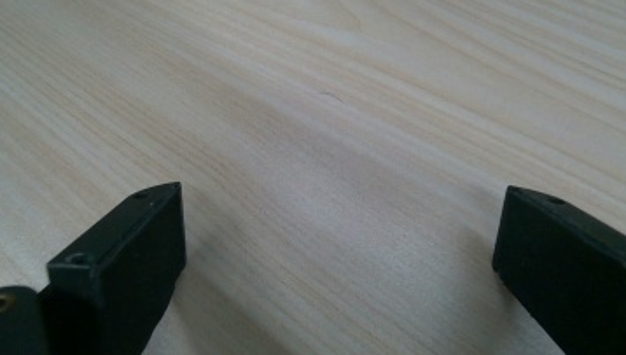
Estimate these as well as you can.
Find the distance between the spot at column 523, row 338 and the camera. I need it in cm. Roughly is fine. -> ~10 cm
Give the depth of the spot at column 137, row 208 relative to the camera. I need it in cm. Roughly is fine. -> ~7 cm
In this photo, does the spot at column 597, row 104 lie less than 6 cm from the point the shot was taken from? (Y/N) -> N
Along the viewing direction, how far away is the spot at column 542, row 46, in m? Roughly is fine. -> ~0.14 m
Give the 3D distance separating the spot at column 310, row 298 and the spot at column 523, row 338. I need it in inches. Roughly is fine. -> ~2 in
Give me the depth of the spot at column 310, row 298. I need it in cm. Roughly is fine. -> ~10 cm
